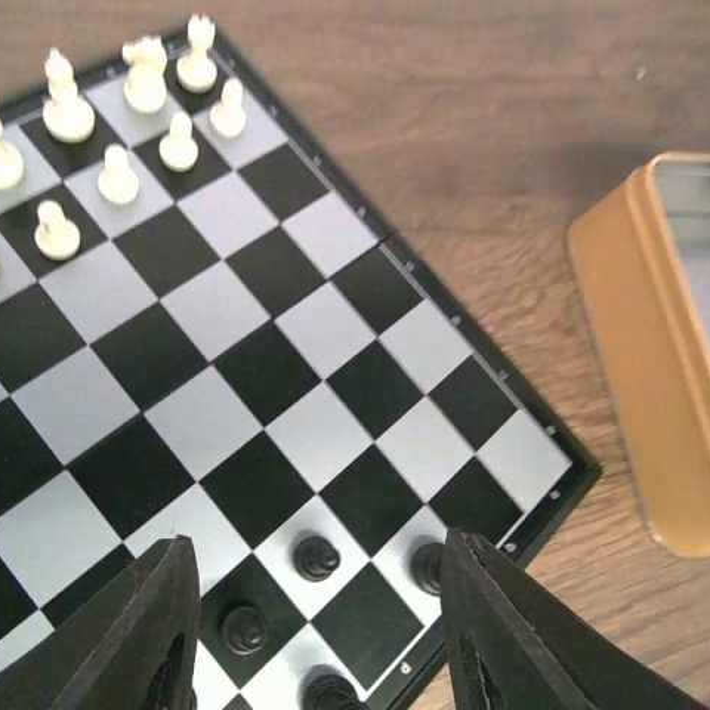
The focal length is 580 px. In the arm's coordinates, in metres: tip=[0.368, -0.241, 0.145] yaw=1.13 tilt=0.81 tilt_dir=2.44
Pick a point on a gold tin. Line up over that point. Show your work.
Gold tin: at (667, 370)
Where the gripper would land: (234, 570)
Error right in the picture ≈ 0.185 m
Error up in the picture ≈ 0.081 m
Picture right, in the arm's axes = (cos(yaw), sin(yaw)) = (cos(1.13), sin(1.13)) = (0.427, 0.904)
Picture up, in the arm's axes = (-sin(yaw), cos(yaw)) = (-0.904, 0.427)
Move = error right × picture right + error up × picture up = 0.185 × (0.427, 0.904) + 0.081 × (-0.904, 0.427) = (0.006, 0.202) m
New position = tip + move = (0.368, -0.241) + (0.006, 0.202) = (0.374, -0.039) m
Distance to move = √(0.006² + 0.202²) = 0.202 m
Lined up before the move (within 0.02 m)? 0.202 ≥ 0.02, so no
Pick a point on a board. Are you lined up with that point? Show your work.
Board: at (207, 309)
Where the gripper would land: (234, 570)
Error right in the picture ≈ -0.014 m
Error up in the picture ≈ 0.097 m
Picture right, in the arm's axes = (cos(yaw), sin(yaw)) = (cos(1.13), sin(1.13)) = (0.427, 0.904)
Picture up, in the arm's axes = (-sin(yaw), cos(yaw)) = (-0.904, 0.427)
Move = error right × picture right + error up × picture up = -0.014 × (0.427, 0.904) + 0.097 × (-0.904, 0.427) = (-0.094, 0.029) m
New position = tip + move = (0.368, -0.241) + (-0.094, 0.029) = (0.274, -0.212) m
Distance to move = √((-0.094)² + 0.029²) = 0.098 m
Lined up (within 0.02 m)? 0.098 ≥ 0.02, so no
